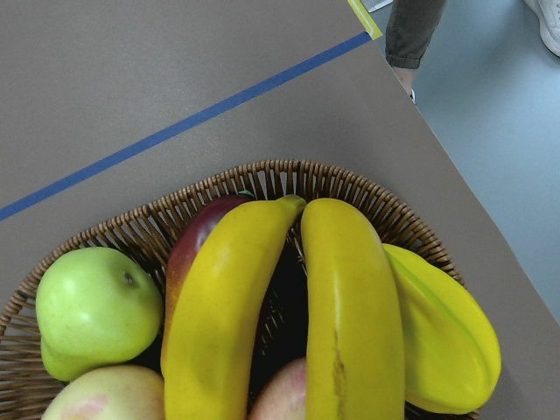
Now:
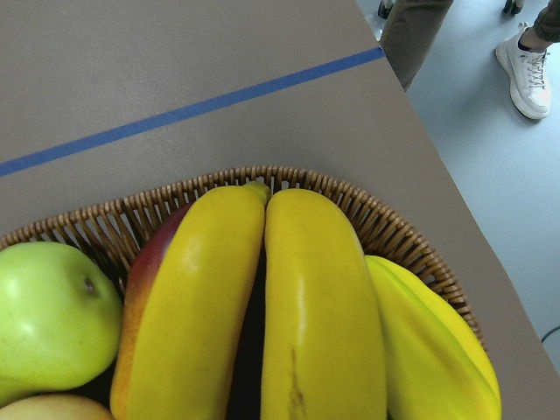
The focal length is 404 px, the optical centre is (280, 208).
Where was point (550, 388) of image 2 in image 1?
[546, 332]
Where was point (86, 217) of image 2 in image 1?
[120, 223]
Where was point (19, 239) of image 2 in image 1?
[70, 247]
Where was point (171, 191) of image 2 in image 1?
[186, 193]
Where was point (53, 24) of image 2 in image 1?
[74, 55]
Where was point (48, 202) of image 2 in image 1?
[91, 213]
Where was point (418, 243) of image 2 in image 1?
[405, 214]
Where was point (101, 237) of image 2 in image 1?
[135, 238]
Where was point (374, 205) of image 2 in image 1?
[362, 184]
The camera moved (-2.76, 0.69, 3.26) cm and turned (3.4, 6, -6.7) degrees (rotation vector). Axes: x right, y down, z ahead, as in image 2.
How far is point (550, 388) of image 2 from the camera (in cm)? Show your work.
Match in image 1: (546, 332)
Lens distortion: small
Corrected for the turn = (546, 332) rotated by (-3.4, -6, 6.7) degrees = (477, 377)
Shift in x = 477 − 550 = -73 px
Pixels from centre = 477 − 280 = 197 px
Depth = (focal length × move right − pixels from centre × move ahead) / shift = (404 × (-2.76) − 197 × 3.26) / (-73) = (-1115.04 − 642.22) / (-73) = -1757.26 / (-73) = 24.1 cm
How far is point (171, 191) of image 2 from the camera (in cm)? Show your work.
Match in image 1: (186, 193)
Lens distortion: small
Corrected for the turn = (186, 193) rotated by (-3.4, -6, 6.7) degrees = (141, 203)
Shift in x = 141 − 171 = -30 px
Pixels from centre = 141 − 280 = -139 px
Depth = (focal length × move right − pixels from centre × move ahead) / shift = (404 × (-2.76) − (-139) × 3.26) / (-30) = (-1115.04 − (-453.14)) / (-30) = -661.9 / (-30) = 22.1 cm
